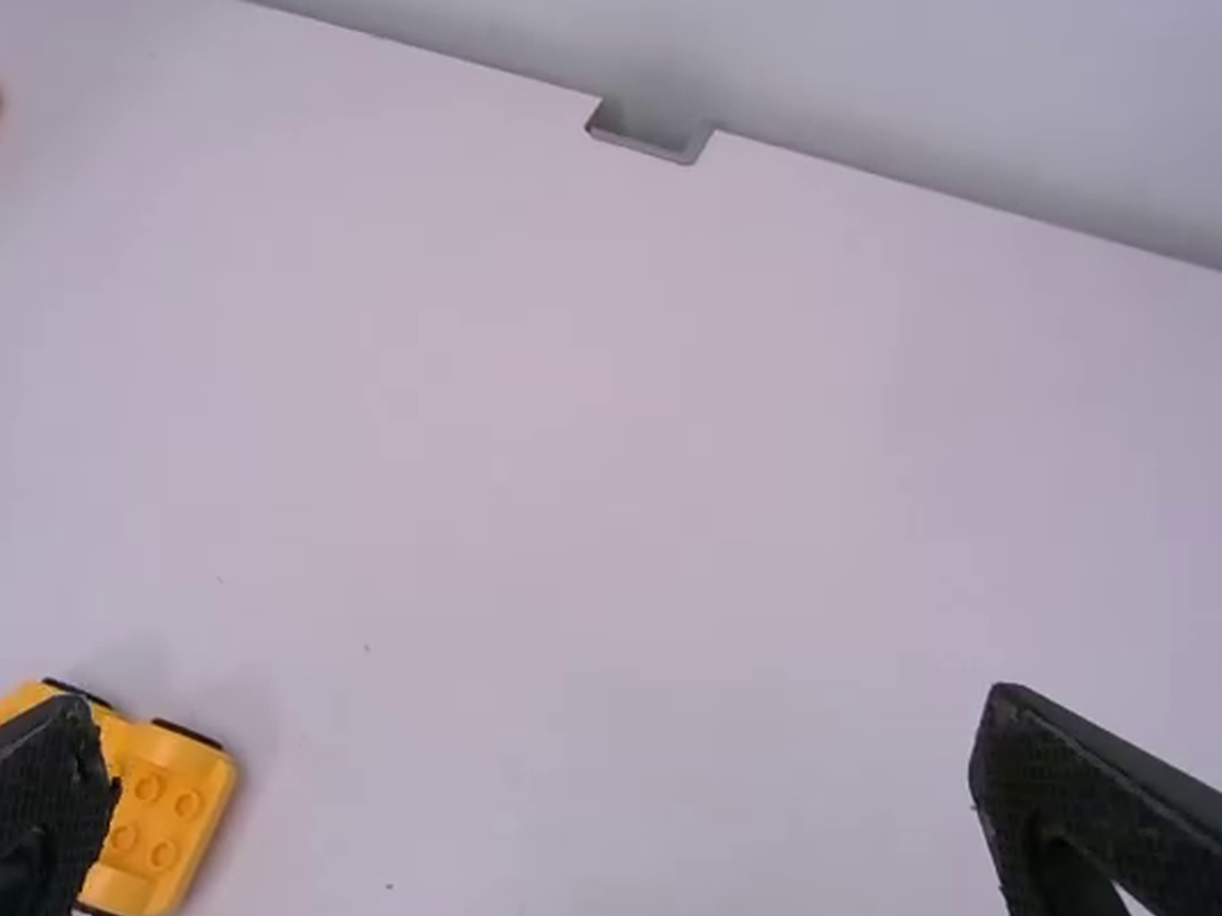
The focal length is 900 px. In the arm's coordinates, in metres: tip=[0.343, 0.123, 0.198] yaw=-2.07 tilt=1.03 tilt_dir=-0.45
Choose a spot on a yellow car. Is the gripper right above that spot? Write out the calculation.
Yellow car: at (177, 777)
Spot straight below the gripper: (598, 912)
Gap right in the image ≈ -0.142 m
Gap up in the image ≈ 0.040 m
Image right, in the arm's axes = (cos(yaw), sin(yaw)) = (cos(-2.07), sin(-2.07)) = (-0.479, -0.878)
Image up, in the arm's axes = (-sin(yaw), cos(yaw)) = (0.878, -0.479)
Move = gap right * image right + gap up * image up = -0.142 * (-0.479, -0.878) + 0.040 * (0.878, -0.479) = (0.103, 0.106) m
New position = tip + move = (0.343, 0.123) + (0.103, 0.106) = (0.446, 0.229) m
Distance to move = sqrt(0.103^2 + 0.106^2) = 0.148 m
Lined up (within 0.02 m)? 0.148 >= 0.02, so no
